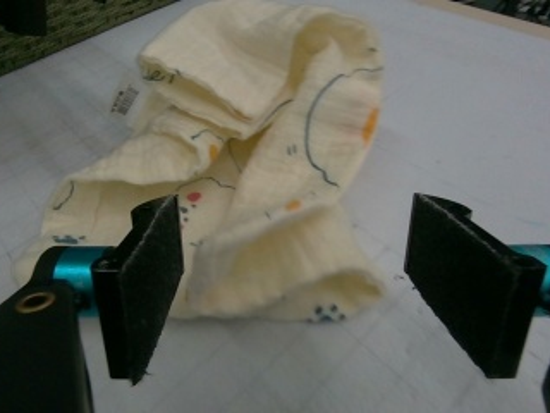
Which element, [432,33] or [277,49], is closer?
[277,49]

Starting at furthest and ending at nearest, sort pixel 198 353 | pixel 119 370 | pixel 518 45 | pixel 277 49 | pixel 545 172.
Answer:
pixel 518 45 → pixel 545 172 → pixel 277 49 → pixel 198 353 → pixel 119 370

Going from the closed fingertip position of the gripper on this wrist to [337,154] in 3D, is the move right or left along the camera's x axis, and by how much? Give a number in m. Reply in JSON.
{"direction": "right", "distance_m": 0.025}

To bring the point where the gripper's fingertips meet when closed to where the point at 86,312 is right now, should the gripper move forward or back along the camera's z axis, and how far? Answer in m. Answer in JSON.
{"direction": "back", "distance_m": 0.042}

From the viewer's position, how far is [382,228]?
19.6 cm

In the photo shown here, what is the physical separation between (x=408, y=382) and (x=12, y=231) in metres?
0.21

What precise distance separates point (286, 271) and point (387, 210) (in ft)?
0.25

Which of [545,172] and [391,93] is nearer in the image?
[545,172]

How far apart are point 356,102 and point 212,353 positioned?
12.6 centimetres

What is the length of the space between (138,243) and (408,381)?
0.12 m

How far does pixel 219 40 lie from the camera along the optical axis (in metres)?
0.19

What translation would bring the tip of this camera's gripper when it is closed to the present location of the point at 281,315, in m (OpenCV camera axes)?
(0.000, 0.042, 0.052)

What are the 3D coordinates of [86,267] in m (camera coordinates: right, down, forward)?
(-0.037, 0.012, 0.072)

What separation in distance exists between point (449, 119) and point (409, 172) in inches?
2.40

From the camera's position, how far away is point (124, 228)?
0.620ft

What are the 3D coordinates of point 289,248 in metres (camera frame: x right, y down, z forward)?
(0.006, 0.018, 0.157)

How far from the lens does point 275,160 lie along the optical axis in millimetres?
171

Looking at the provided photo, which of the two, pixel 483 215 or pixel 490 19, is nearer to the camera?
pixel 483 215

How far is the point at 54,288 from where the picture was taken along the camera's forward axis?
0.214ft

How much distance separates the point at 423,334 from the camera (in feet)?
0.52

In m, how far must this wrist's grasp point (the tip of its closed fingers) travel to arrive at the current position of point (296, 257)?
0.05

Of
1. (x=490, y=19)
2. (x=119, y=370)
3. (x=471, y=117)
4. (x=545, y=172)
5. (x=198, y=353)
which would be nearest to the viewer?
(x=119, y=370)

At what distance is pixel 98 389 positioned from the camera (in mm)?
146

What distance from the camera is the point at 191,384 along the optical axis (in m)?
0.15

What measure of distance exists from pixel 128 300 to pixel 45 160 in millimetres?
212

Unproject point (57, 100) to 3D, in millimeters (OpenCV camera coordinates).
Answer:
(-169, -82, 280)

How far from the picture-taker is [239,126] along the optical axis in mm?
181
